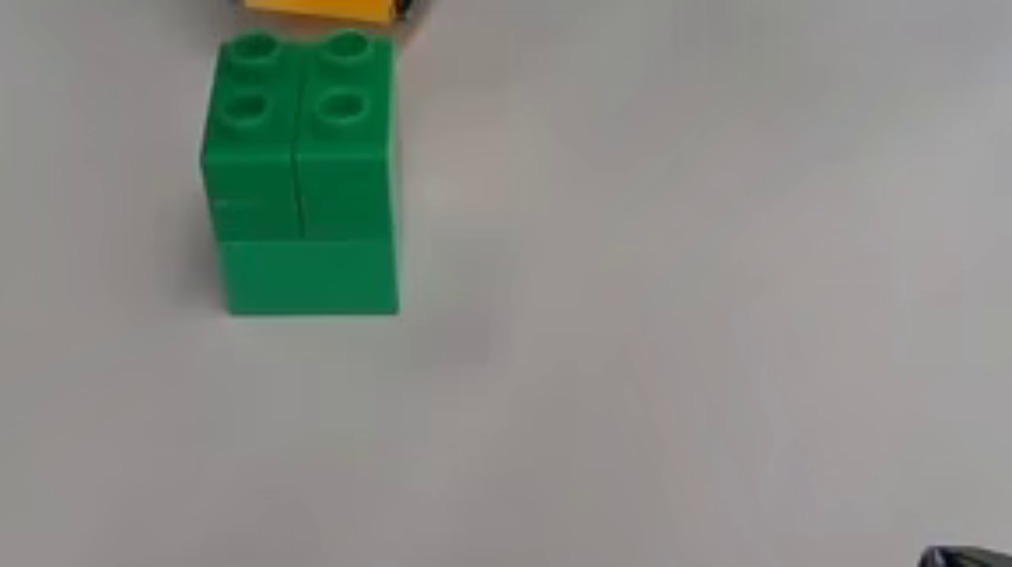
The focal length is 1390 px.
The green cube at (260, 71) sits 224 millimetres from the camera.
